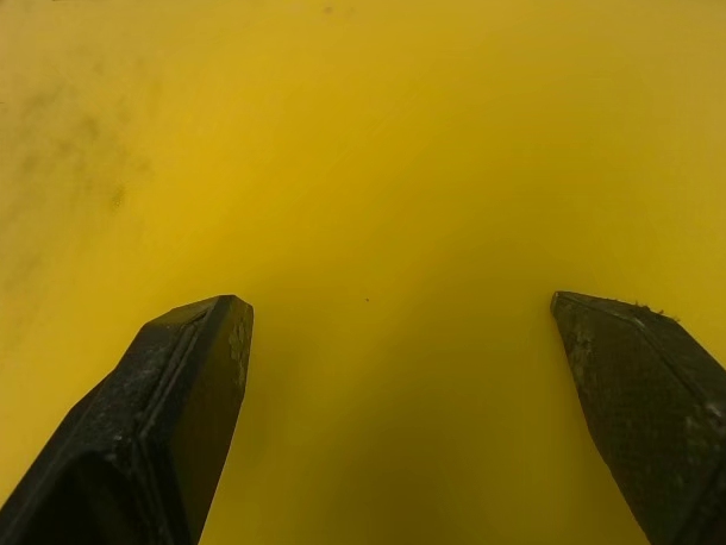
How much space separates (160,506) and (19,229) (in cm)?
11.5

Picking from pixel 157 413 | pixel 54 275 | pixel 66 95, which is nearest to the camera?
pixel 157 413

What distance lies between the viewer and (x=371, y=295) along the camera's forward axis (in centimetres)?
10.6

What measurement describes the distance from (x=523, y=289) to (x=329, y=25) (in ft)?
0.34

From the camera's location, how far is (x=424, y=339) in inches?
3.98

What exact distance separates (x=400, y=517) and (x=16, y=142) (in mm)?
165

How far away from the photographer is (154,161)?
0.456 ft

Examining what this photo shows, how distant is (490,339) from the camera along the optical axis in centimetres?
10.1

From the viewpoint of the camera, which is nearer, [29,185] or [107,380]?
[107,380]

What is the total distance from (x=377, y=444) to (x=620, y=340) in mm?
46

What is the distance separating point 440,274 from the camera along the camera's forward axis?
0.11 meters

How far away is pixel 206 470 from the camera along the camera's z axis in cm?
7.1

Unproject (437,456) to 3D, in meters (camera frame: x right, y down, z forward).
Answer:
(0.014, 0.034, 0.087)

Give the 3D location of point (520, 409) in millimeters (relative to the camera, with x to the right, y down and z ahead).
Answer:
(32, 28, 94)

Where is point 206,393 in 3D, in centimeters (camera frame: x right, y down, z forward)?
(-2.4, 1.8, 7.0)

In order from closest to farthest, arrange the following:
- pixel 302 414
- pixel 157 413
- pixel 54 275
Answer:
pixel 157 413 → pixel 302 414 → pixel 54 275

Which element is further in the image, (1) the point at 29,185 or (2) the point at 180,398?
(1) the point at 29,185

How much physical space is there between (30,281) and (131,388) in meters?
0.09

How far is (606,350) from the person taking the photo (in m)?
0.08

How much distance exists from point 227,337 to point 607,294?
80mm

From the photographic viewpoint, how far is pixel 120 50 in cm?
16.4

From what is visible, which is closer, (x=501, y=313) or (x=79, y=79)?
(x=501, y=313)

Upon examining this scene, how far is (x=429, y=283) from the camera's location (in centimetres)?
10.7
